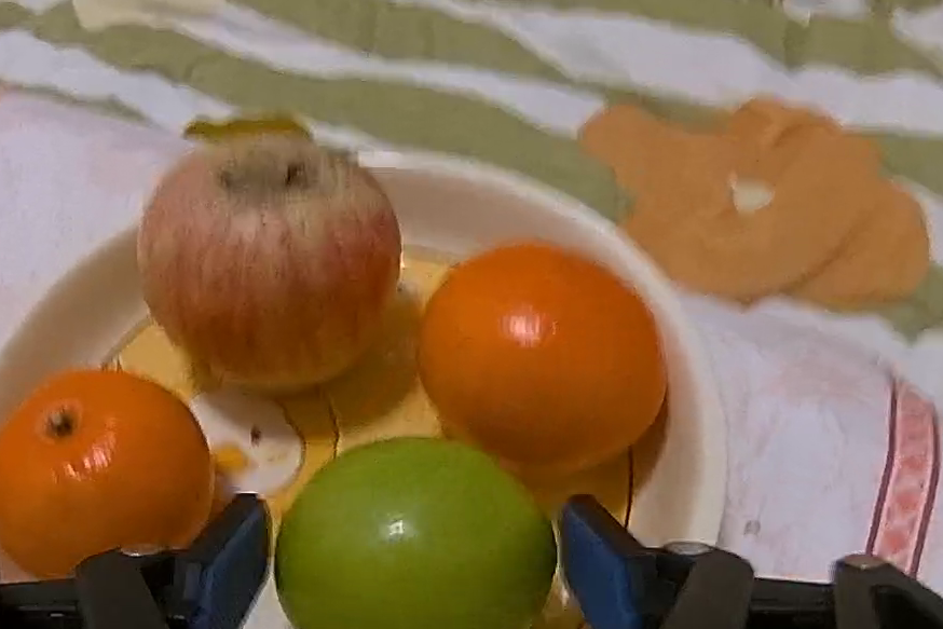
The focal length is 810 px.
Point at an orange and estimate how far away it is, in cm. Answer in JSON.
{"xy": [543, 360], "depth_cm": 17.5}
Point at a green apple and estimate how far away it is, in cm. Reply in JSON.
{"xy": [417, 560], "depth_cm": 11.8}
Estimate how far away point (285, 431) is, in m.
0.220
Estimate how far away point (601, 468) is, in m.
0.199
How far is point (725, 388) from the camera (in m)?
0.223
